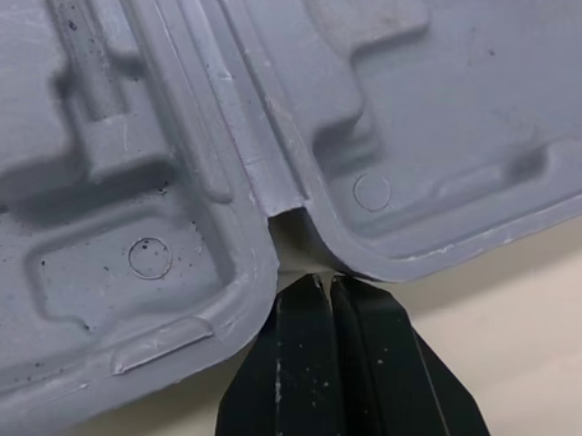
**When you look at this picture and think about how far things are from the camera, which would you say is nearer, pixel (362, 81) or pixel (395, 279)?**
Looks like pixel (395, 279).

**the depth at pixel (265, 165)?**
Approximately 8.6 centimeters.

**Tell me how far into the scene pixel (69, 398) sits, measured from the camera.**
Its depth is about 7.2 centimeters.

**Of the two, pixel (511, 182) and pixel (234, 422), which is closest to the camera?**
pixel (234, 422)

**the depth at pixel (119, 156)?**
8.9 centimeters from the camera.

